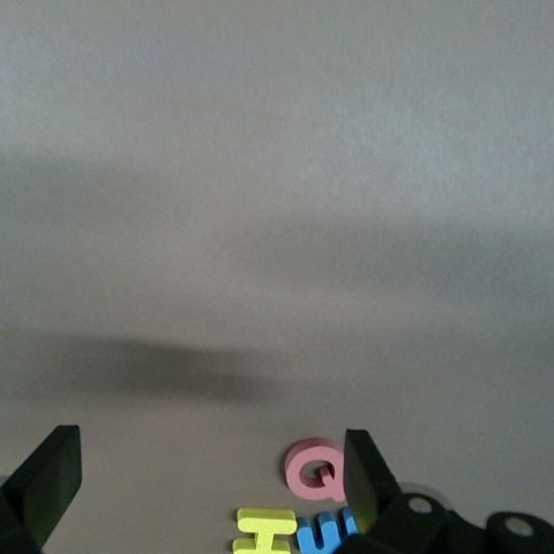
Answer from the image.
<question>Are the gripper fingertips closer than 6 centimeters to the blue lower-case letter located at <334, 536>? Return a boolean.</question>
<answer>false</answer>
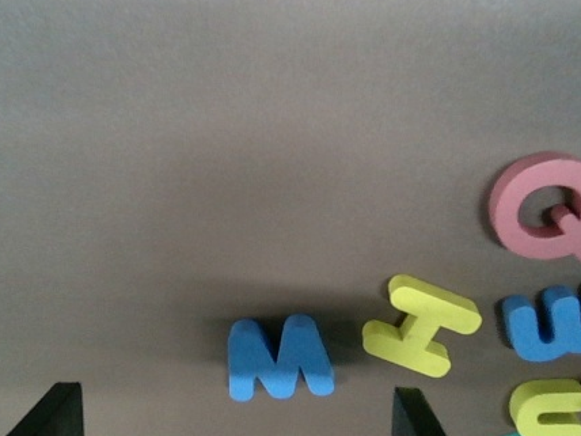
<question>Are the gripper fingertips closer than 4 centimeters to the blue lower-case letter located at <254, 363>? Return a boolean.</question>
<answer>true</answer>
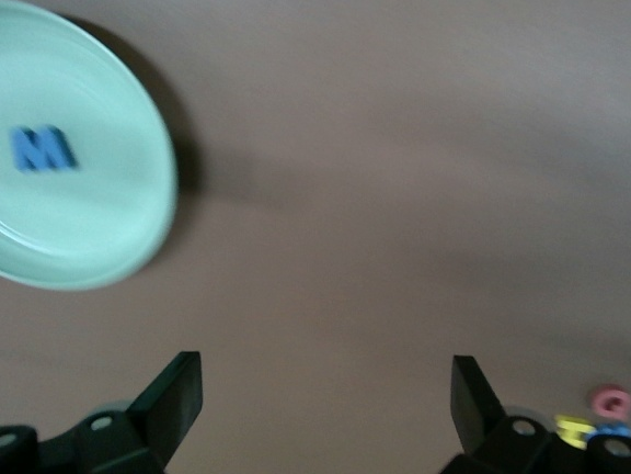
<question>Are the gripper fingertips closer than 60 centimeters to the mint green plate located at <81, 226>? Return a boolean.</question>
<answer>true</answer>
